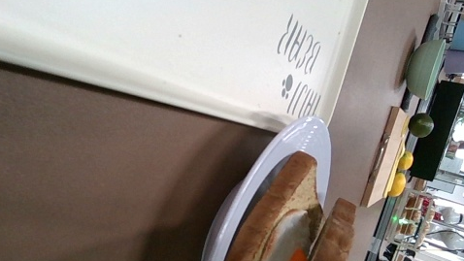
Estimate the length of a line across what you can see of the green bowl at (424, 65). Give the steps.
Real span ≈ 11.8 cm
Edges: (415, 95), (431, 40)
Span in the image = √((431 − 415)² + (95 − 40)²) = 57 px
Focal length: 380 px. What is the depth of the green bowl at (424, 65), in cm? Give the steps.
Distance from the camera = focal length × real span ÷ span in the image = 380 × 11.8 ÷ 57 = 78.7 cm
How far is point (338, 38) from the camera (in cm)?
37.0
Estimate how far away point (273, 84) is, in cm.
27.8
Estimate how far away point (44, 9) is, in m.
0.118
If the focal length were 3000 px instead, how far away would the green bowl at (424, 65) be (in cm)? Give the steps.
Distance from the camera = focal length × real span ÷ span in the image = 3000 × 11.8 ÷ 57 = 621.1 cm
